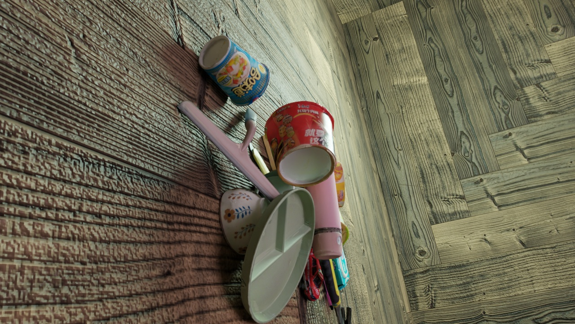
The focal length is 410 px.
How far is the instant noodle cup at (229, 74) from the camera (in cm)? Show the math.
Edges: (207, 42), (261, 96)
Actual size ≈ 14.0 cm
Size in the image = √((261 - 207)² + (96 - 42)²) = 76 px
Depth = focal length · actual size / size in the image = 410 · 14.0 / 76 = 75.5 cm
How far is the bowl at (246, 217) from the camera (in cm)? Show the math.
Edges: (260, 195), (233, 250)
Actual size ≈ 10.2 cm
Size in the image = √((260 - 233)² + (250 - 195)²) = 61 px
Depth = focal length · actual size / size in the image = 410 · 10.2 / 61 = 68.6 cm
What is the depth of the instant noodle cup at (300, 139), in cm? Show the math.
Edges: (300, 101), (300, 187)
Actual size ≈ 16.0 cm
Size in the image = 187 - 101 = 86 px
Depth = focal length · actual size / size in the image = 410 · 16.0 / 86 = 76.3 cm
